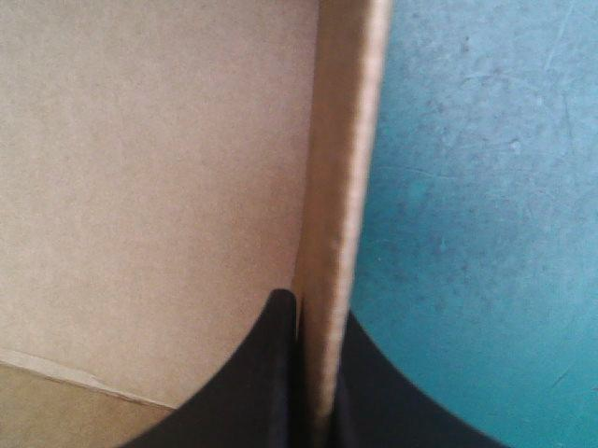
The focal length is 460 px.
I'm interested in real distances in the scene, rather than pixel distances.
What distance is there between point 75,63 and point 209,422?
160 millimetres

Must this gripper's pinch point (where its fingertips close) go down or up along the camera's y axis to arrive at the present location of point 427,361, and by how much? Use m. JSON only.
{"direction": "down", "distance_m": 0.031}

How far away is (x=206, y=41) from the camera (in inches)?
6.68

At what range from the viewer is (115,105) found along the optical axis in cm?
18.0

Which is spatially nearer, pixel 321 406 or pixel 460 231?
pixel 321 406

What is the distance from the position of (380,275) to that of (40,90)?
0.500 feet

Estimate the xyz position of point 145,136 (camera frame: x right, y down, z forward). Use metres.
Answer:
(-0.059, -0.026, 0.180)

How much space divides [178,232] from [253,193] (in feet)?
0.12

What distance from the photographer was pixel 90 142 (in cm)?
18.4

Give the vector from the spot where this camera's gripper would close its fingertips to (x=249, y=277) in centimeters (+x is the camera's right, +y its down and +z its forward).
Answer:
(-2.1, -0.2, 6.1)

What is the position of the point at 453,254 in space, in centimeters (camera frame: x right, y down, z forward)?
(5.9, 2.0, 17.5)

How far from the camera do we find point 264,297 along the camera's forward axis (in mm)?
184

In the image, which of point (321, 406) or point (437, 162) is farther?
point (437, 162)

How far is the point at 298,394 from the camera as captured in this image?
0.10 meters

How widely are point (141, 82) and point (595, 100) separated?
0.16 metres

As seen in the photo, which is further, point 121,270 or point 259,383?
point 121,270

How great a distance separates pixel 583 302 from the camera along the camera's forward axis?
170mm

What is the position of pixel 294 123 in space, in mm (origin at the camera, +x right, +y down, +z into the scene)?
(-1, -29, 171)

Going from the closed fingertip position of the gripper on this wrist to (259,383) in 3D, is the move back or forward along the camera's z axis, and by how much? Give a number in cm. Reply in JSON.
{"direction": "back", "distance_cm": 4.5}

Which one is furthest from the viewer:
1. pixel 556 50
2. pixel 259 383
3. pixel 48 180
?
pixel 48 180

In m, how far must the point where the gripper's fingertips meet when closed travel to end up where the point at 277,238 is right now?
0.06

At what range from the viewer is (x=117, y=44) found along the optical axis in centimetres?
17.5

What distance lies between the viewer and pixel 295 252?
17.8 centimetres

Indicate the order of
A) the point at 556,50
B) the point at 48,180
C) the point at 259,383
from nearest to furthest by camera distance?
the point at 259,383
the point at 556,50
the point at 48,180

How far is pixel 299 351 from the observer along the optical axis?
4.28 inches

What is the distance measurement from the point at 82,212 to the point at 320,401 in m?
0.14

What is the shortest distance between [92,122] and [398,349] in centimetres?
15.1
